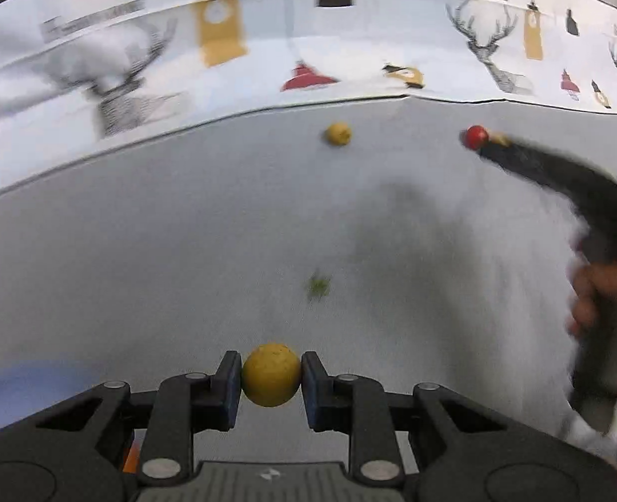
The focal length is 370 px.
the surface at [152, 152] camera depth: 14.4in.
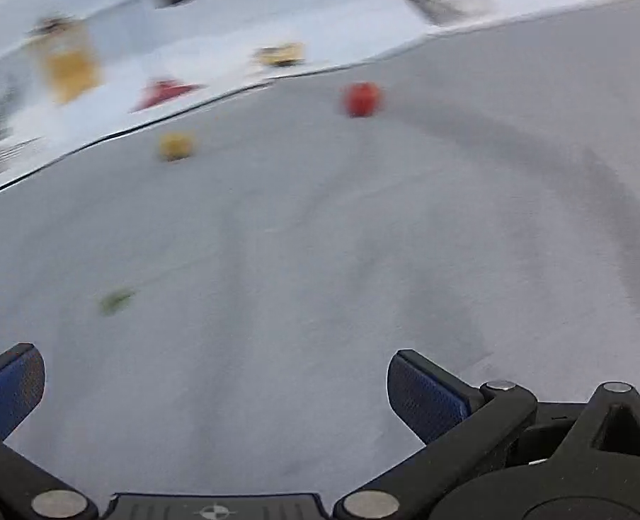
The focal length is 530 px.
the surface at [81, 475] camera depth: 11.5in.
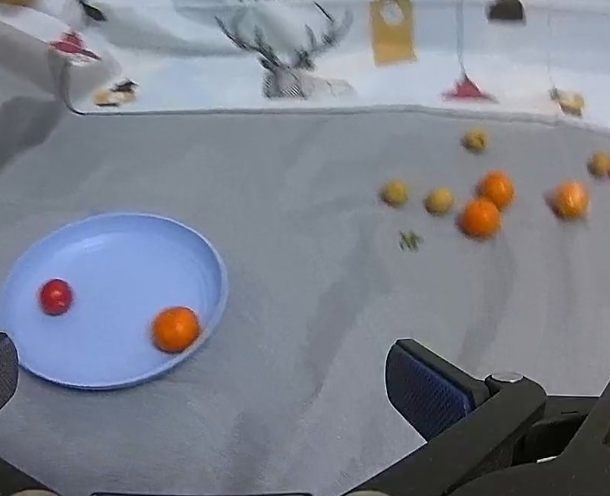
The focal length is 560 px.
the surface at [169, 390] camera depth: 16.2in.
